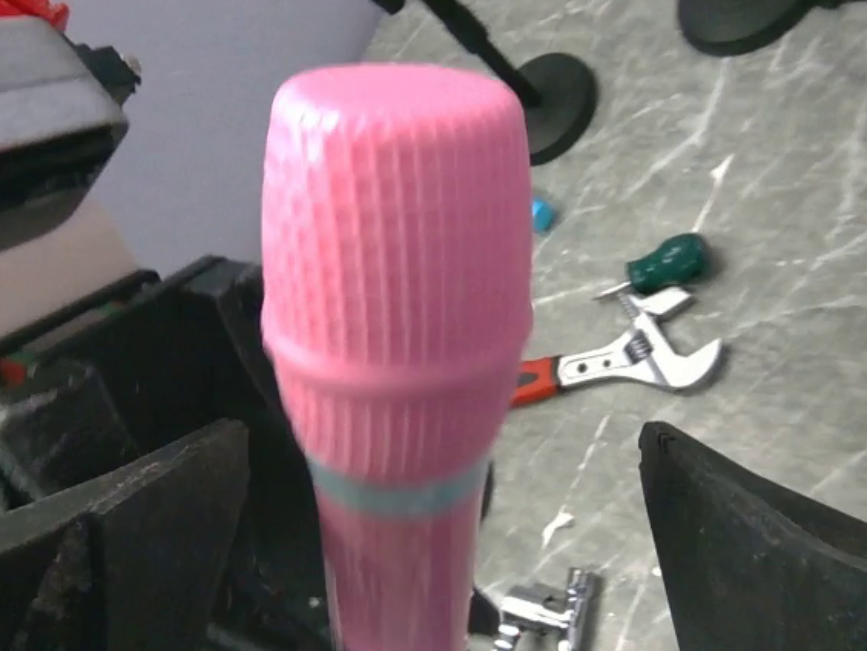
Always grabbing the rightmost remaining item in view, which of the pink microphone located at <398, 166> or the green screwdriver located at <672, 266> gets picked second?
the pink microphone
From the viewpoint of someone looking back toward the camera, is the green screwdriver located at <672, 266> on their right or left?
left
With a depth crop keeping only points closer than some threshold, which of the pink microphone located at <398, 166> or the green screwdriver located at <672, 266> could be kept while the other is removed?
the pink microphone
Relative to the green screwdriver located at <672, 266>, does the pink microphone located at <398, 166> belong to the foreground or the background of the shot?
the foreground
